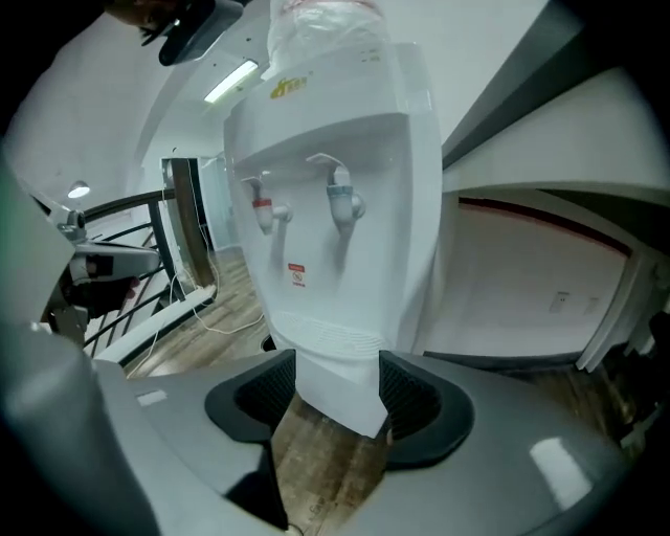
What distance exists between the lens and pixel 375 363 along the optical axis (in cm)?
21.5

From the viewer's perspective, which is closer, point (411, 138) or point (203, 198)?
point (411, 138)

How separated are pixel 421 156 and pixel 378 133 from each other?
0.047 meters

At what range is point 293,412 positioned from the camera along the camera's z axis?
46.8 centimetres

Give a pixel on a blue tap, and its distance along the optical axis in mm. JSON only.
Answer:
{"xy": [343, 199], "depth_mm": 140}

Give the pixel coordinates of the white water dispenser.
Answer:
(324,209)

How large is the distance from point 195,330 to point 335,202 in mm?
1328

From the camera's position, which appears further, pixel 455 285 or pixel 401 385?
pixel 455 285

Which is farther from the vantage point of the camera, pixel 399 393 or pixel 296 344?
pixel 296 344

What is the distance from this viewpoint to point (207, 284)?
4.055 feet

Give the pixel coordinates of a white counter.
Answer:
[545,273]

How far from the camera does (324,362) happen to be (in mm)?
252

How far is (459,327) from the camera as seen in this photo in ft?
1.590

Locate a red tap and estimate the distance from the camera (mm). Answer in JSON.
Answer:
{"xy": [262, 209], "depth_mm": 181}

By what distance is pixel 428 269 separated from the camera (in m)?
0.151

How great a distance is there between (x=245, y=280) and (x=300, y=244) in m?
1.682

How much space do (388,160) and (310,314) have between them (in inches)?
10.75

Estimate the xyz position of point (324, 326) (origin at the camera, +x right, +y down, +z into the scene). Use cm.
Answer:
(-2.3, 9.7, 28.3)

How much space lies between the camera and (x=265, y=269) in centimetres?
27.6

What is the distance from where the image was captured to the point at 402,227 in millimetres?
155

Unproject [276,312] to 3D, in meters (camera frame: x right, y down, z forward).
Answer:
(-0.124, 0.082, 0.314)
